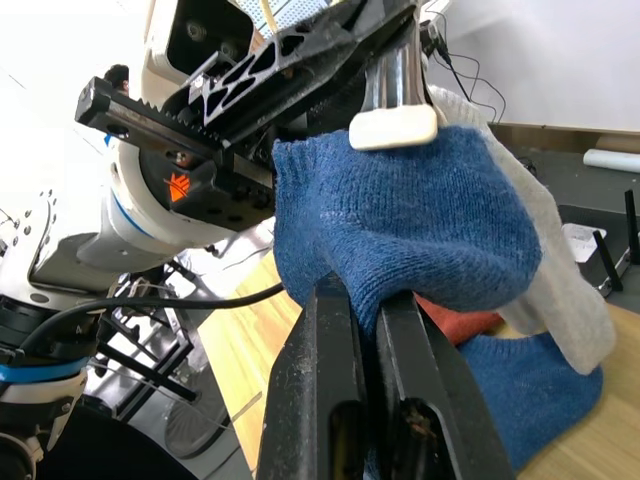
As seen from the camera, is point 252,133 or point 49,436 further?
point 49,436

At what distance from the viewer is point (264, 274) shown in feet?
2.021

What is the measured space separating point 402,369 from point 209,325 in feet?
1.904

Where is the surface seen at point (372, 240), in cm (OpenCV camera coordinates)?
(1.1, 0.1, 8.5)

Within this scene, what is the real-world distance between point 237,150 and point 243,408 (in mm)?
380

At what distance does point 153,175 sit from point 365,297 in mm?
114

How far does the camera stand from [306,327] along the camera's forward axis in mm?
71

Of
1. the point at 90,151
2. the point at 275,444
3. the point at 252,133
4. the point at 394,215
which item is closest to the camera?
the point at 275,444

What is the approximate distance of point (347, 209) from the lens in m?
0.093

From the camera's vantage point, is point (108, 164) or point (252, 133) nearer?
point (252, 133)

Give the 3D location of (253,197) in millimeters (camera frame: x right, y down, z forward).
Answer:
(-23, -13, 133)

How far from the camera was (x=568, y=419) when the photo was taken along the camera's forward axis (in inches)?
9.86

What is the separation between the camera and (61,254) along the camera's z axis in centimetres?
20.3

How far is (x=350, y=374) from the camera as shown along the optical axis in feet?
0.197

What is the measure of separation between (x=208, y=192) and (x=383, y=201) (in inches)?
2.43

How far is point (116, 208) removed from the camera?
17.2 centimetres

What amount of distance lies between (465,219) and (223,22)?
0.421 ft

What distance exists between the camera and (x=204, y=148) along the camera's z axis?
12.5 cm

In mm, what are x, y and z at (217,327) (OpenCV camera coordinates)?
(-154, 138, 580)

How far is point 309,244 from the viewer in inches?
4.18

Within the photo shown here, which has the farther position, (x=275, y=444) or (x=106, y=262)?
(x=106, y=262)

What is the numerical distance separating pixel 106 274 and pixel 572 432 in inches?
12.03

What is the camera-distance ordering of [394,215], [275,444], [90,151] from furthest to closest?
[90,151], [394,215], [275,444]
